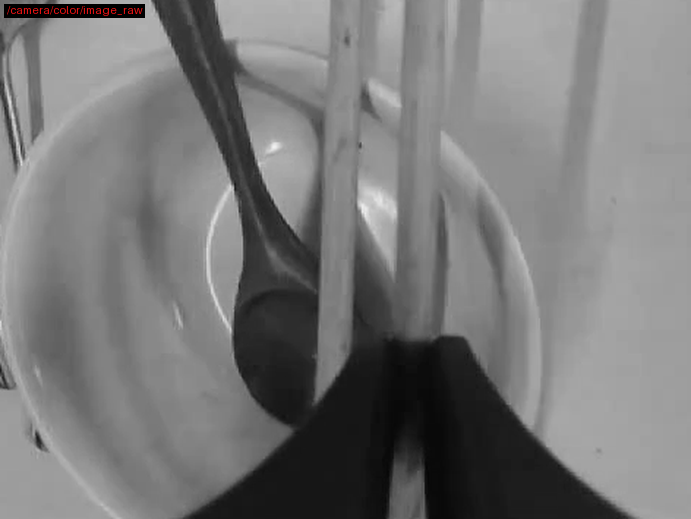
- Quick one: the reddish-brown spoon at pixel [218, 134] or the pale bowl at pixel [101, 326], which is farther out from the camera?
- The pale bowl sits farther back.
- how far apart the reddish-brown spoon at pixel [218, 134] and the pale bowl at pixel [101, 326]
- Somewhere around 3.1 inches.
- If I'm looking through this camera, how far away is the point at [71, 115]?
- It's about 6.8 inches away.
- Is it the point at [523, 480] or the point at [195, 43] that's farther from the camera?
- The point at [195, 43] is the farther one.
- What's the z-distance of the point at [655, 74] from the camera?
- 7.0 inches, roughly.
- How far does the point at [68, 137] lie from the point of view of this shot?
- I'd say 6.9 inches.
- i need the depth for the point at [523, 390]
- It's about 6.3 inches away.
